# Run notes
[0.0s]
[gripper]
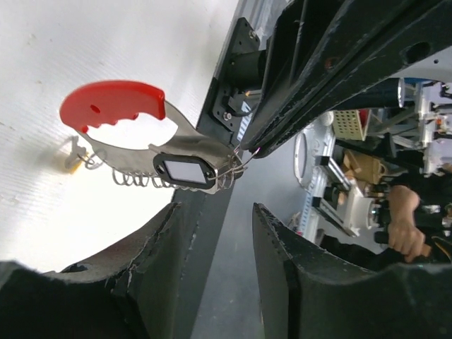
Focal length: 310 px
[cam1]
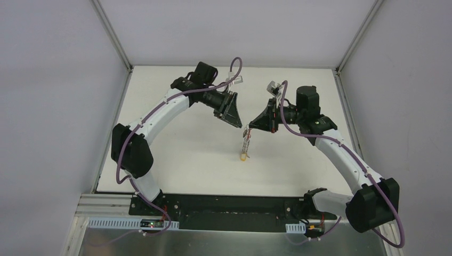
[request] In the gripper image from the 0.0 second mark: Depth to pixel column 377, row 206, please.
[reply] Approx. 41 inches
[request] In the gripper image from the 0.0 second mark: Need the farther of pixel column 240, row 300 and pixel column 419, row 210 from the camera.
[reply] Pixel column 419, row 210
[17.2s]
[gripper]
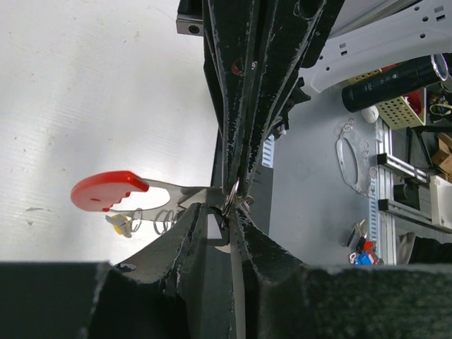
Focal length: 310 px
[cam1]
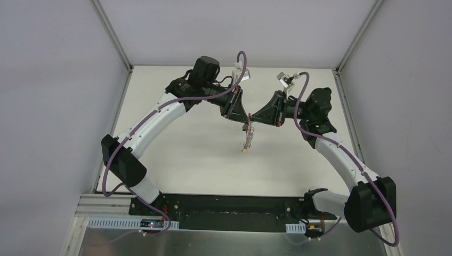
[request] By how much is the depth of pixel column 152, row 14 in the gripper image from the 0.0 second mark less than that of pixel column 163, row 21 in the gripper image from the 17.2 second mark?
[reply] 4 inches
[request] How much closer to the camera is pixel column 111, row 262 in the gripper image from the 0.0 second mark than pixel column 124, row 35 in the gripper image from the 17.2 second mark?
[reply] 15 inches
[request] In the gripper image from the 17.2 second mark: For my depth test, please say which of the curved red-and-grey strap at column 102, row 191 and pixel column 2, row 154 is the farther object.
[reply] Pixel column 2, row 154
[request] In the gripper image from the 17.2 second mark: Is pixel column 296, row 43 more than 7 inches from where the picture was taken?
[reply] No
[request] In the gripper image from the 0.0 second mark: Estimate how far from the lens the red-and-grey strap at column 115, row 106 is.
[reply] Approx. 8 inches
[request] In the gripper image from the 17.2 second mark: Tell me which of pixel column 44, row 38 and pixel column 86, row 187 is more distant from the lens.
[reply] Pixel column 44, row 38
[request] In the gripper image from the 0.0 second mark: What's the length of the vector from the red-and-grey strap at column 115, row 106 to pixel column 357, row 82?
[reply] Approx. 5 inches
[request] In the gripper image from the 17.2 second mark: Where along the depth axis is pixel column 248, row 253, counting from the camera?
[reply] Approx. 3 inches
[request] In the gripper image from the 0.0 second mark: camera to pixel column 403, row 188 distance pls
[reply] Approx. 42 inches
